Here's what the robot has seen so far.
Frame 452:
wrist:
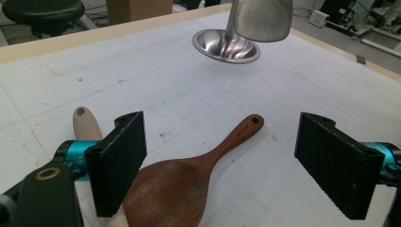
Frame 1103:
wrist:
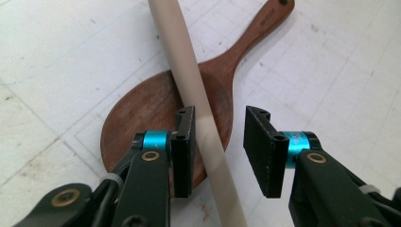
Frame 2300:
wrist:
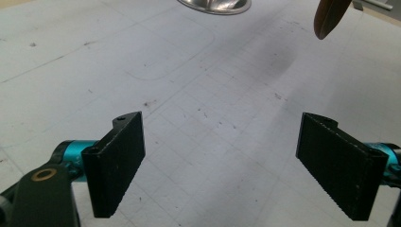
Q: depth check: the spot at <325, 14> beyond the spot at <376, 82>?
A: No
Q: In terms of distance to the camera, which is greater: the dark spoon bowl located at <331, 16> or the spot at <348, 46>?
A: spot at <348, 46>
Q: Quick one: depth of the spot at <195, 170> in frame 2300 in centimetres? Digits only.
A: 16.8
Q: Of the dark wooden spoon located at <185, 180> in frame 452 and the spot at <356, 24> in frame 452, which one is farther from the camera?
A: spot at <356, 24> in frame 452
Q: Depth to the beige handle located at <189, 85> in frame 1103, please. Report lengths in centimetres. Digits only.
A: 11.1
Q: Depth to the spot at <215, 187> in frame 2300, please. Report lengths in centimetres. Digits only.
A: 16.1
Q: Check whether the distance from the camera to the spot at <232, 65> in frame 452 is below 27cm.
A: No
